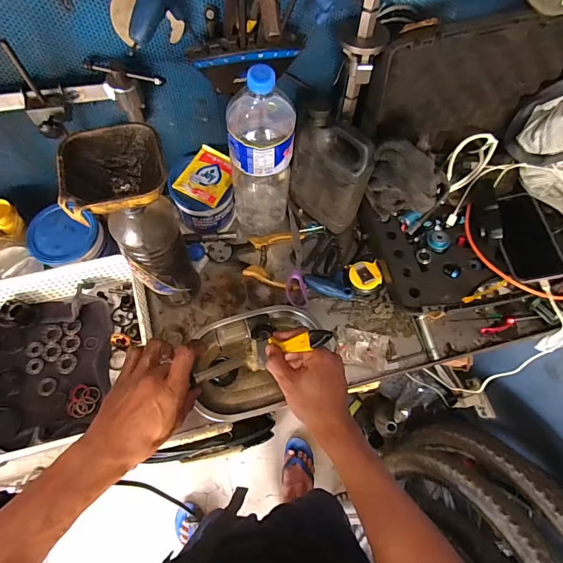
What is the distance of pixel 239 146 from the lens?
1.537 feet

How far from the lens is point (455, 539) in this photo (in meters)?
0.782

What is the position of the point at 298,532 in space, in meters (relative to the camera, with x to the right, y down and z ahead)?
(0.023, 0.352, 0.516)

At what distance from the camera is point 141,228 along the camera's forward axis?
409 millimetres

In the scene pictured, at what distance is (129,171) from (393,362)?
46.6 centimetres

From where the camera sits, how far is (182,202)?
1.977ft

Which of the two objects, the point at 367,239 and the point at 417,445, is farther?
the point at 417,445

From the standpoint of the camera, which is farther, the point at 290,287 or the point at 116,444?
the point at 290,287

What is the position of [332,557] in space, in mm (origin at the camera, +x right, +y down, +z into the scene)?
(60, 326, 436)

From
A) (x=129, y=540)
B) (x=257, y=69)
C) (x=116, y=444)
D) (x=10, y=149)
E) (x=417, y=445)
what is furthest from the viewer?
(x=129, y=540)

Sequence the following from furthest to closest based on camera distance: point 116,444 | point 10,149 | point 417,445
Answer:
point 417,445 > point 10,149 > point 116,444

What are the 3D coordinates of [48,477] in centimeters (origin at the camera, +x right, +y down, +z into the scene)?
(-21.7, 18.2, 34.3)

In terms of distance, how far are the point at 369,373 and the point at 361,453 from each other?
0.664ft

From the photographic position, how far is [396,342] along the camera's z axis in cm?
60.2

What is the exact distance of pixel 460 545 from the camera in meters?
0.772

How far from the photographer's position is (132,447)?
0.367m

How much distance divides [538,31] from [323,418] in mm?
577

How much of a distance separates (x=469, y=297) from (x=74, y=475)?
550 mm

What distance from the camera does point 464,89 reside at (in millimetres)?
567

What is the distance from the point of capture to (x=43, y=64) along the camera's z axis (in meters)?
0.436

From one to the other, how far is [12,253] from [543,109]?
0.851m

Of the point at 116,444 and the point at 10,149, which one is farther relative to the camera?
the point at 10,149

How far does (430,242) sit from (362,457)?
1.201ft
